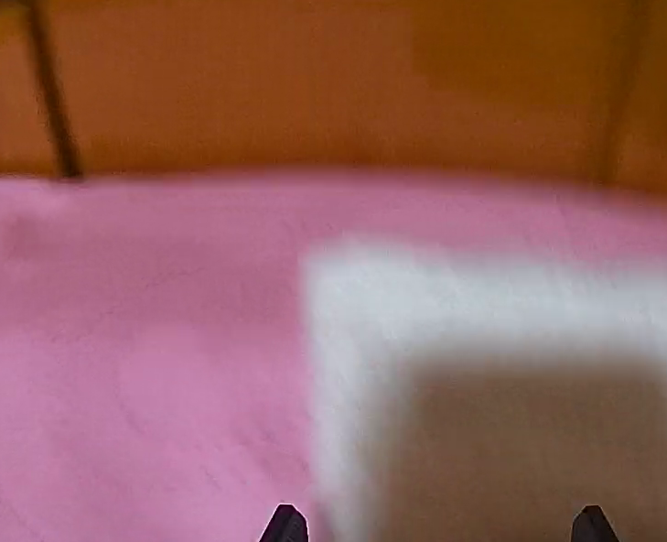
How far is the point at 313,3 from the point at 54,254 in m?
0.206

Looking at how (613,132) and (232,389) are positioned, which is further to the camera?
(613,132)

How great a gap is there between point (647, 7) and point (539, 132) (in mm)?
109

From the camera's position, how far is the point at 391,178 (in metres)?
0.336

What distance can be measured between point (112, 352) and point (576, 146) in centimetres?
29.5

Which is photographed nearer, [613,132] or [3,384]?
[3,384]

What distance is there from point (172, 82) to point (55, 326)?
198 mm

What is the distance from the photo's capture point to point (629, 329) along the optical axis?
173mm

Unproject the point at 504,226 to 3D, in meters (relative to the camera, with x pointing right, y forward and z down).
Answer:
(0.089, 0.287, -0.025)

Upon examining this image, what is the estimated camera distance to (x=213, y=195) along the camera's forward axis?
0.329 m

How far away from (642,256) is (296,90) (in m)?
0.232

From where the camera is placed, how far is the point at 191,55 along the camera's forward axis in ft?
1.145

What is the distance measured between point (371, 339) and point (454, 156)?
0.680 ft

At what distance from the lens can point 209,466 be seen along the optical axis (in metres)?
0.166

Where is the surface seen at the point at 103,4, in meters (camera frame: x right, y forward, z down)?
(-0.161, 0.332, -0.186)

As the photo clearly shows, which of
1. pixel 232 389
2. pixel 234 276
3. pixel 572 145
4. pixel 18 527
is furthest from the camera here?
pixel 572 145

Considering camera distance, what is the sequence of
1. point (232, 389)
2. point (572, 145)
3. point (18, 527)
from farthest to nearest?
1. point (572, 145)
2. point (232, 389)
3. point (18, 527)

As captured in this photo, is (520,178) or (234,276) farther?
(520,178)

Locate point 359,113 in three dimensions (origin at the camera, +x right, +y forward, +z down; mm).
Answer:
(14, 355, -102)

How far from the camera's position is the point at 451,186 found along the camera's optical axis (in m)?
0.328

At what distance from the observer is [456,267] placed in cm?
20.6

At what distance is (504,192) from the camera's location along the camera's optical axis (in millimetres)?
320

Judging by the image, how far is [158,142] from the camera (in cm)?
38.9
